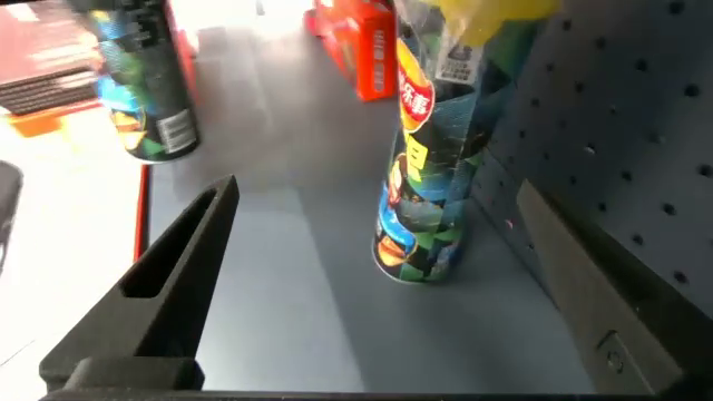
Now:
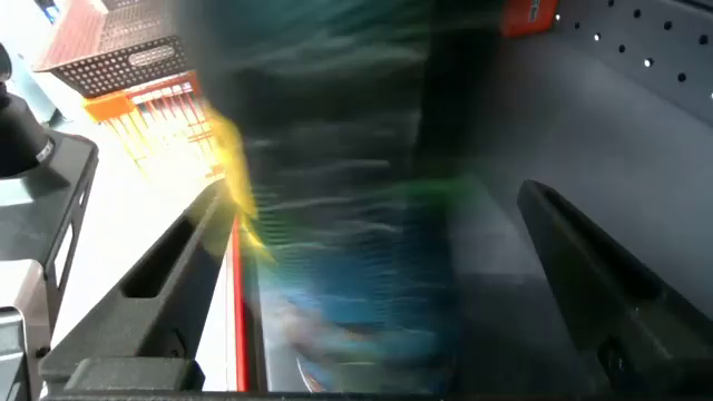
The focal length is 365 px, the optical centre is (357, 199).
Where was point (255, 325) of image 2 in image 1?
hidden
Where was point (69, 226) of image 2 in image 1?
[1, 245]
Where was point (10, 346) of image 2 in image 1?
out of view
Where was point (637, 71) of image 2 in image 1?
hidden
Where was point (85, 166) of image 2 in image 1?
[13, 194]
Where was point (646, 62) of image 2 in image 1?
hidden
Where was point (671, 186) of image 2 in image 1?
hidden
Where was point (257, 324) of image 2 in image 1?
hidden
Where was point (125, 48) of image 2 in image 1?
[47, 71]
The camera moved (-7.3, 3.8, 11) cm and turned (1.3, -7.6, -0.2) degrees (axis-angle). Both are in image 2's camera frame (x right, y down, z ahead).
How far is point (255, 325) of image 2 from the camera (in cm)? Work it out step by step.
Match in image 1: hidden, so can't triangulate
Estimated depth ≈ 18.2 cm
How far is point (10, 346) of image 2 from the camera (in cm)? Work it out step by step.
Match in image 1: out of view, so can't triangulate
Estimated depth ≈ 28.9 cm
